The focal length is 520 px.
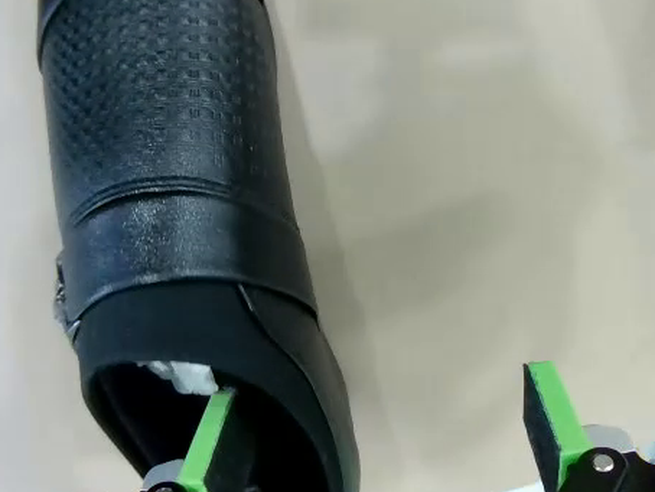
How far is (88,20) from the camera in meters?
0.135

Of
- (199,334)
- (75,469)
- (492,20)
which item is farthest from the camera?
(75,469)

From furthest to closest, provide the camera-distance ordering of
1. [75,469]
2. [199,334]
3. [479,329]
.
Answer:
[75,469], [479,329], [199,334]

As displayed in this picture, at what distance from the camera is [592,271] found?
209mm

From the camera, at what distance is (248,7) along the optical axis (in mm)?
148

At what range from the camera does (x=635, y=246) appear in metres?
0.204

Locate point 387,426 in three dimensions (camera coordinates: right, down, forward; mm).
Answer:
(27, 86, 239)

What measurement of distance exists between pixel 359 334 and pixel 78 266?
0.415 ft

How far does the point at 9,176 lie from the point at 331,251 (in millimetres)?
146

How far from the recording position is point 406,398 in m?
0.233

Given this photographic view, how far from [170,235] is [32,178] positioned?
0.121m

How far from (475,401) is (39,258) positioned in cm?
21.2

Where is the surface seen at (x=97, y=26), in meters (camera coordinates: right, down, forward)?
(-0.069, -0.063, 0.134)

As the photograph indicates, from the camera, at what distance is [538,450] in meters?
0.114

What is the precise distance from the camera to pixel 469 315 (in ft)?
0.713

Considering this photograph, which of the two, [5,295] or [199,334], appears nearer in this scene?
[199,334]

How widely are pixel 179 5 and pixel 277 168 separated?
0.184 feet

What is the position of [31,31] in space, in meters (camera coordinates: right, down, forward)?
(-0.124, -0.087, 0.179)

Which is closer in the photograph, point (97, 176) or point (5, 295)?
point (97, 176)

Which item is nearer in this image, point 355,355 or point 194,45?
point 194,45

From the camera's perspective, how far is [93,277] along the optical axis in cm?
12.4

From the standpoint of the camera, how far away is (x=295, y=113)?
0.190 m

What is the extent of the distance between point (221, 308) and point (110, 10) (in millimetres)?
92
